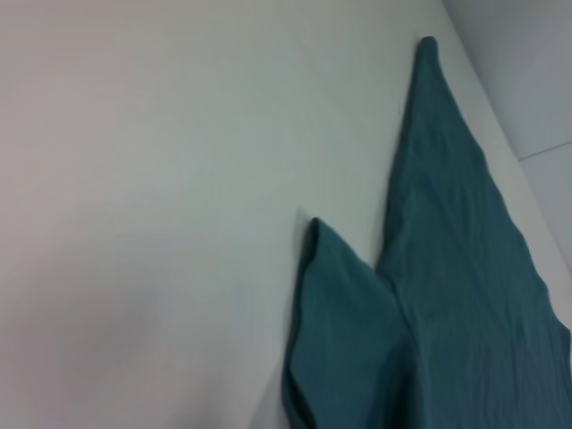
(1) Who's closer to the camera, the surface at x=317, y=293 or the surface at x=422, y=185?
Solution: the surface at x=317, y=293
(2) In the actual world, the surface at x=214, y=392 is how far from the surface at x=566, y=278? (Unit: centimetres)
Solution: approximately 104.0 cm
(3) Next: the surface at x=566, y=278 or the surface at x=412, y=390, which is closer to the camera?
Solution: the surface at x=412, y=390
